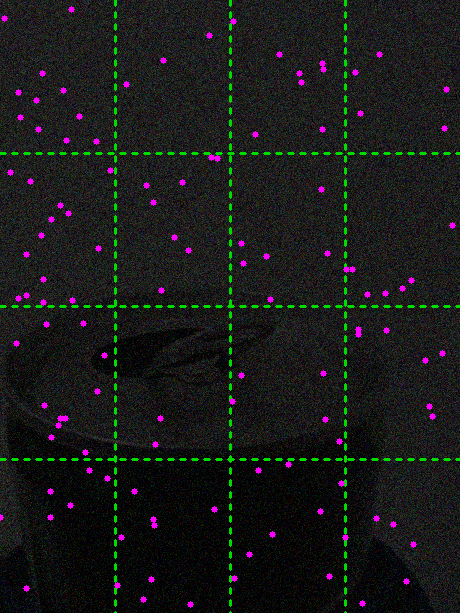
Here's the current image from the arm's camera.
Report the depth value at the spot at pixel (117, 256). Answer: Approximately 31.0 cm.
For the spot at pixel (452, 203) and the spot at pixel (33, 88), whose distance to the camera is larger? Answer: The spot at pixel (33, 88).
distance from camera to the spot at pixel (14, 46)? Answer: Approximately 29.7 cm.
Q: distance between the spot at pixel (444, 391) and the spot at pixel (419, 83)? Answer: Approximately 11.1 cm.
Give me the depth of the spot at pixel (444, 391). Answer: Approximately 24.7 cm.
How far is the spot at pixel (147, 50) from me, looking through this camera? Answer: Approximately 25.9 cm.
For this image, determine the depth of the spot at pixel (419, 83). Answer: Approximately 21.0 cm.
